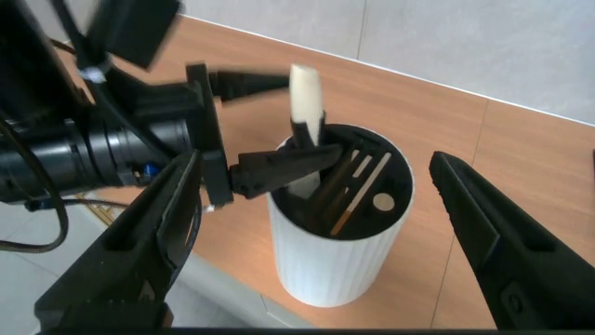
Q1. Can you tell how far the cream handle seen at (306, 93) is from the camera in cm?
A1. 30 cm.

Q2. What's the camera depth reading for the point at (433, 310) in cm?
A2. 38 cm.

Q3. camera to the point at (151, 154) distance pls
Measure in cm.
A3. 23 cm.

Q4. Tell which is farther away: the point at (503, 97) or the point at (110, 47).
A4. The point at (503, 97).

Q5. Answer this for the image: the point at (411, 267) closer to the camera than the point at (574, 100)?
A5. Yes.

Q6. Determine the distance from the point at (433, 310) to the point at (151, 154). Measure in cm.
A6. 37 cm.

